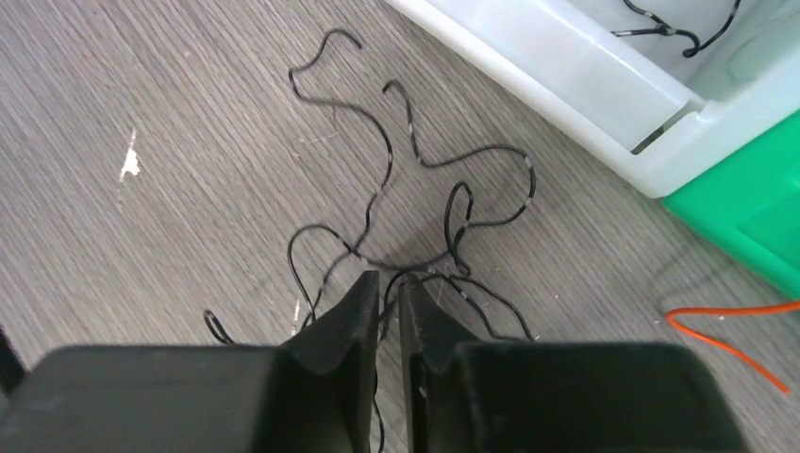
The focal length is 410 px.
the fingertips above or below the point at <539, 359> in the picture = above
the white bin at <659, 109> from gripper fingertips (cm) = 10
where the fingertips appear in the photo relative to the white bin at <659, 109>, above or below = below
